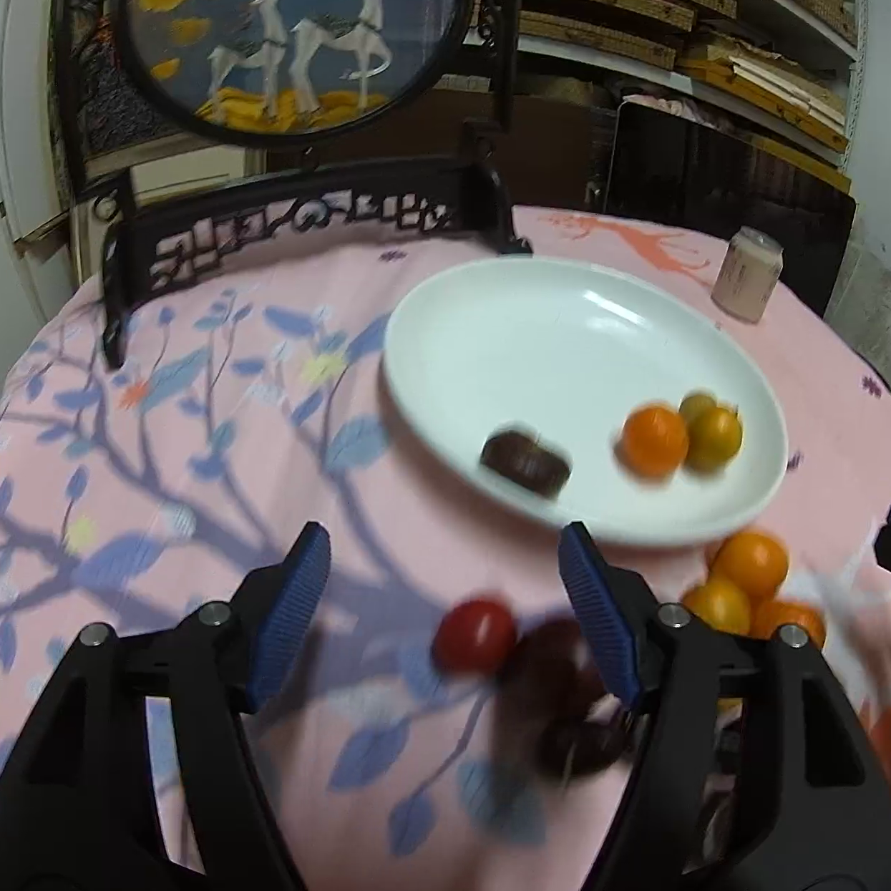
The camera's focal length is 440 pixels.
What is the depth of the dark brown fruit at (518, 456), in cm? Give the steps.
True size ≈ 4.1 cm
Edges: (486, 439), (567, 482)
Apparent size = √((567 - 486)² + (482 - 439)²) = 92 px
Depth = focal length · true size / apparent size = 440 · 4.1 / 92 = 19.6 cm
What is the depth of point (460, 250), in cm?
42.2
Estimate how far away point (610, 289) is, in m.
0.332
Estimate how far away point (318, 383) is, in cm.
26.3
